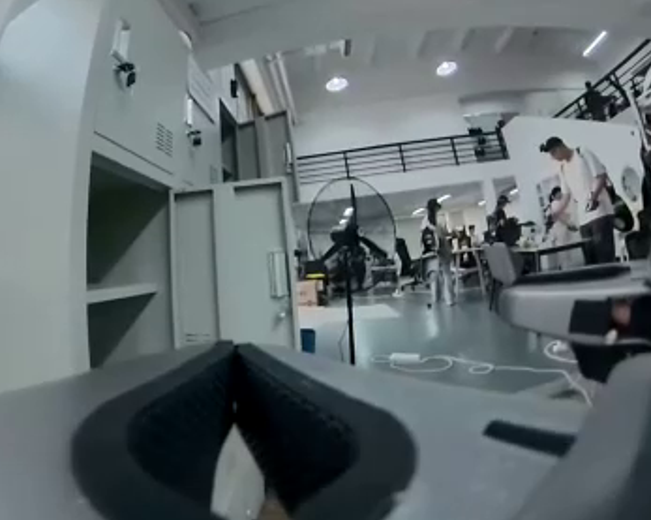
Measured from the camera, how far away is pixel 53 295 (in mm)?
259

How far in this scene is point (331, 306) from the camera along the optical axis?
16.796 ft

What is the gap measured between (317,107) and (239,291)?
260.20 inches

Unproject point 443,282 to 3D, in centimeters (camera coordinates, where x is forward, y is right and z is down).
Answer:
(491.7, 198.0, 40.5)

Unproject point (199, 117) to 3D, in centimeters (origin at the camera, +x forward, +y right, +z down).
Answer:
(69.0, -35.0, -41.2)

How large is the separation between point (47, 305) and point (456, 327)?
3.464 metres

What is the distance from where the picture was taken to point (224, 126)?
1093 mm

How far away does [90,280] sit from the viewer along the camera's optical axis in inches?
21.61

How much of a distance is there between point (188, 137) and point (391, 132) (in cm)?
655.0

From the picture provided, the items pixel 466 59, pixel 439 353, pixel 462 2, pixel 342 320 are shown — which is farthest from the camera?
pixel 466 59

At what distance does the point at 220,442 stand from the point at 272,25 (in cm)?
210.0

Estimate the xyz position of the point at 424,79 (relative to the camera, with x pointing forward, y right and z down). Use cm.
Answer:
(586.5, 252.8, -397.4)

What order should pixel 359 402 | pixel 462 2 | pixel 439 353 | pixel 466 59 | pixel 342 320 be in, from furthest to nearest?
pixel 466 59, pixel 342 320, pixel 439 353, pixel 462 2, pixel 359 402

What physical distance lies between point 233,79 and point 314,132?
397.5cm

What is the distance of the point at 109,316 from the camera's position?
0.549 metres

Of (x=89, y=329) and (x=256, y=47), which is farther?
(x=256, y=47)

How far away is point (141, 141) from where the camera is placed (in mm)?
413

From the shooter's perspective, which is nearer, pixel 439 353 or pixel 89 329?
pixel 89 329

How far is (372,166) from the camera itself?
642.9 centimetres

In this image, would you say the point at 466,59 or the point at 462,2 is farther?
the point at 466,59

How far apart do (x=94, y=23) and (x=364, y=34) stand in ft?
6.064

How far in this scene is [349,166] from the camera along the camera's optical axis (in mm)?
6450

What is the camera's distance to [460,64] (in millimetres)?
5709
